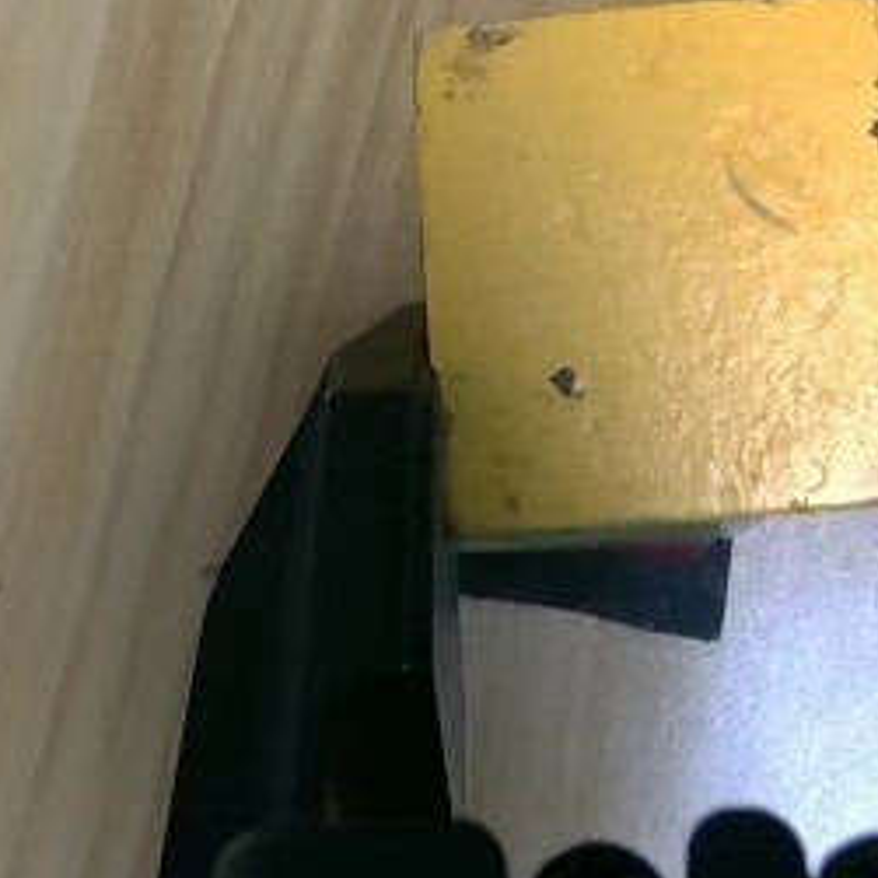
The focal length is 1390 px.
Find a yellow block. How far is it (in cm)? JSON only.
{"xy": [676, 264], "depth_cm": 11.3}
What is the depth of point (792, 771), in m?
0.23
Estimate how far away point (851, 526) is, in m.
0.24
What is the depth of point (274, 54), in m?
0.26
